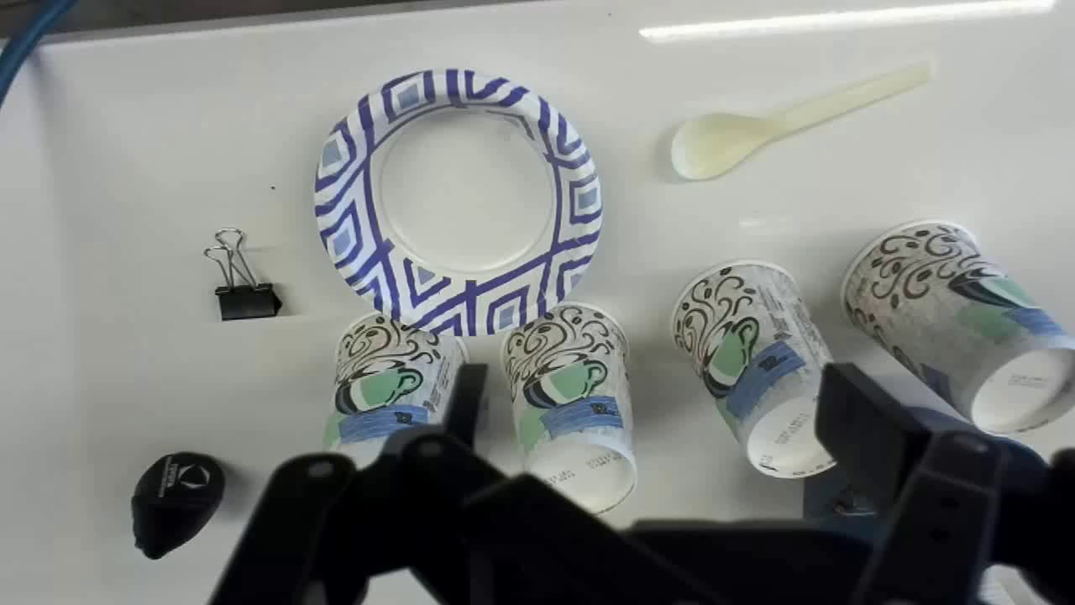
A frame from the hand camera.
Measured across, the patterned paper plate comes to 0.148 m.
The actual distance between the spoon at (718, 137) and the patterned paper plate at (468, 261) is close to 0.160 m.
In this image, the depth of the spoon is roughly 0.337 m.
